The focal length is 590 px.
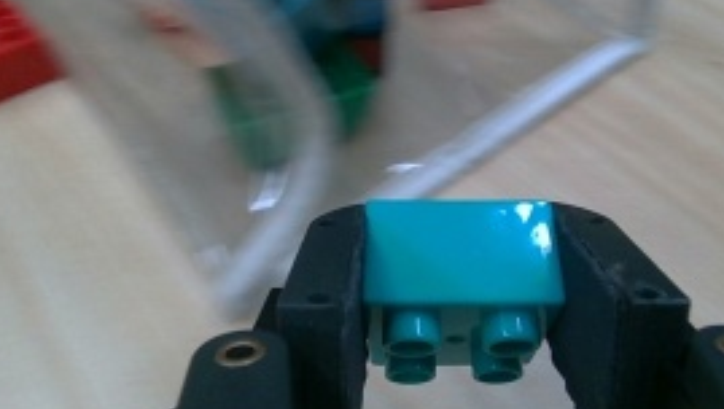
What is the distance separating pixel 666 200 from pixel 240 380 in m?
0.176

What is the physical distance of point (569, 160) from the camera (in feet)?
0.670

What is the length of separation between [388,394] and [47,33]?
0.675 feet

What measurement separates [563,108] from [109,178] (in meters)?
0.165

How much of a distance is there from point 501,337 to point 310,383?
0.029m

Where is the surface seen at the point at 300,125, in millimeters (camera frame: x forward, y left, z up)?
(133, 14, 18)

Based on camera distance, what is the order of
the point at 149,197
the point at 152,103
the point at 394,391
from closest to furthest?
the point at 394,391, the point at 149,197, the point at 152,103

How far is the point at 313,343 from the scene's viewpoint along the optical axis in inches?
2.74

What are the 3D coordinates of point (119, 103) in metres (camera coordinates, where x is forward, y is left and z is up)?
(0.225, 0.089, 0.037)

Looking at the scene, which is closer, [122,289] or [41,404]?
[41,404]

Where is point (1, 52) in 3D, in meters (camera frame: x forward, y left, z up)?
(0.214, 0.125, 0.053)

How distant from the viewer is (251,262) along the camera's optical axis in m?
0.157

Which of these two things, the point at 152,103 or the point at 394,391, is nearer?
the point at 394,391

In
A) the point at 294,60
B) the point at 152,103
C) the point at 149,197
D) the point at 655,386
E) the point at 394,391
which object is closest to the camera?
the point at 655,386

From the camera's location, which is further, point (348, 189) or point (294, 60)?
point (348, 189)

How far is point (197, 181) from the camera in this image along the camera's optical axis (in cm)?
20.0

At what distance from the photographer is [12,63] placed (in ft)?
0.716

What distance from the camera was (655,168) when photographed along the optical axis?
0.661 feet

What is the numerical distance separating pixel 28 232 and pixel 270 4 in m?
0.103

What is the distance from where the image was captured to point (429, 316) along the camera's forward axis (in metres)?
0.085

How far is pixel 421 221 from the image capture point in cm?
9.1

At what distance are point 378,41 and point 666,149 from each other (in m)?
0.113

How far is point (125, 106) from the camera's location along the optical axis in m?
0.223
